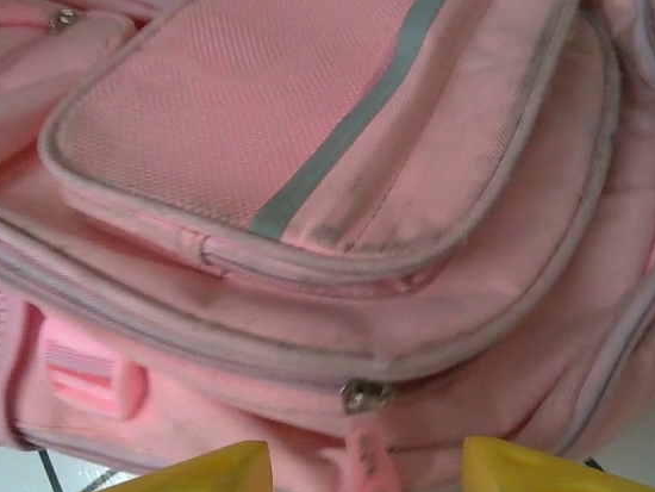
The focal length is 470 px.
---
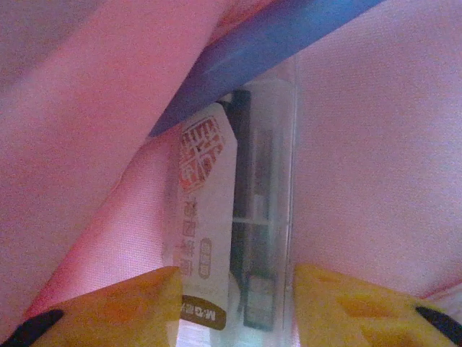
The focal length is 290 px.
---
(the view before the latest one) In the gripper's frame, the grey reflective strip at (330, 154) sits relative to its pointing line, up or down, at 2 inches up.
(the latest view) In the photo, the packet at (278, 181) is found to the right of the gripper.
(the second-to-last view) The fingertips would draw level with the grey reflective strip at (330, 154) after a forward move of 3 inches.
